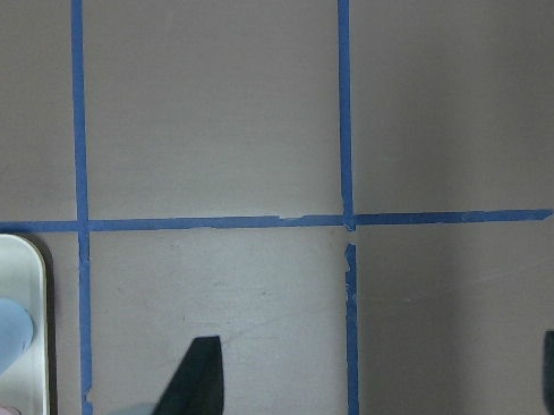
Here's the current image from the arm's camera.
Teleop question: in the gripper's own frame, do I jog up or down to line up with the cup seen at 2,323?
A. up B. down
B. down
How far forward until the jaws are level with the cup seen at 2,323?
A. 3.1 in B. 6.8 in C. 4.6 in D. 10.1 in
D. 10.1 in
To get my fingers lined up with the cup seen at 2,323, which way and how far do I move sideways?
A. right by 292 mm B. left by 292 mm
B. left by 292 mm
